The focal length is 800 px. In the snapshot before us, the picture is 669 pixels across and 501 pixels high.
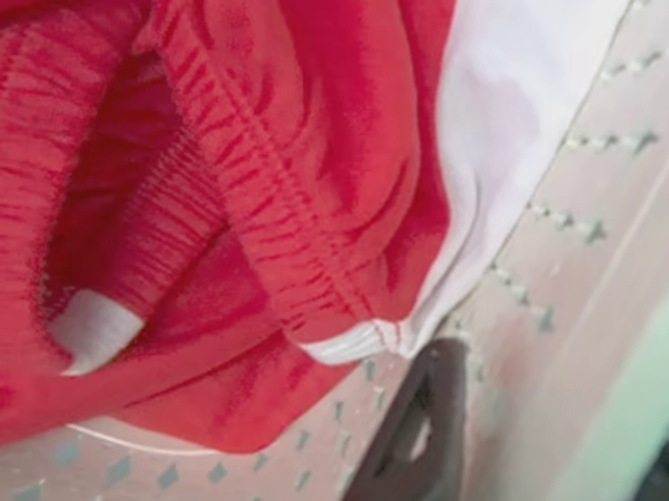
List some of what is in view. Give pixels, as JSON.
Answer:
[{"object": "wall", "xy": [531, 420]}]

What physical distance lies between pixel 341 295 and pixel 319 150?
0.097 feet

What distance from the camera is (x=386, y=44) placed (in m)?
0.152

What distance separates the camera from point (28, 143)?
0.519ft

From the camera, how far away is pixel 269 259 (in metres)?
0.163

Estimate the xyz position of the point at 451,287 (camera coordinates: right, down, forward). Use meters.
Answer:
(0.024, 0.007, 0.165)

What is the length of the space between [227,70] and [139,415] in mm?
91

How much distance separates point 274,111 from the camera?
0.153 m

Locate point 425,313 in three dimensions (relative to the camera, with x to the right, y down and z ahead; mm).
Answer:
(19, 13, 168)

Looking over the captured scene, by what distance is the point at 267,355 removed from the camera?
0.193 m

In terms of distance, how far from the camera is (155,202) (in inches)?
7.13

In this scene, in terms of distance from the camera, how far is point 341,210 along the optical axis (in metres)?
0.158

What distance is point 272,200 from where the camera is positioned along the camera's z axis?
0.158 meters
